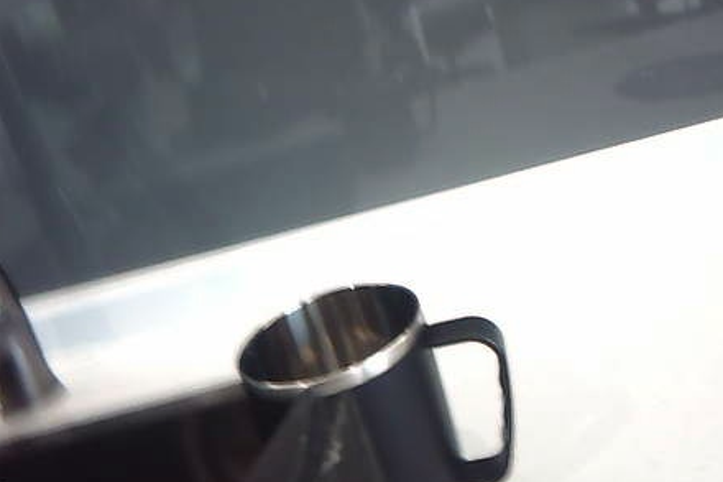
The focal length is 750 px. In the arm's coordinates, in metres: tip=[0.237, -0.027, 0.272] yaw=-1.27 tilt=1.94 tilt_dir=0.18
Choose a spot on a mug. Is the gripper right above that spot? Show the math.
Mug: pixel (359, 336)
Spot straight below the gripper: below the image
Offset right in the image ≈ -0.044 m
Offset up in the image ≈ 0.246 m
Image right, in the arm's axes = (cos(yaw), sin(yaw)) = (cos(-1.27), sin(-1.27)) = (0.296, -0.955)
Image up, in the arm's axes = (-sin(yaw), cos(yaw)) = (0.955, 0.296)
Move = offset right * image right + offset up * image up = -0.044 * (0.296, -0.955) + 0.246 * (0.955, 0.296) = (0.222, 0.115) m
Goal = tip + move = (0.237, -0.027) + (0.222, 0.115) = (0.459, 0.088) m
Length of the move = sqrt(0.222^2 + 0.115^2) = 0.250 m
Lined up (within 0.02 m)? 0.250 >= 0.02, so no
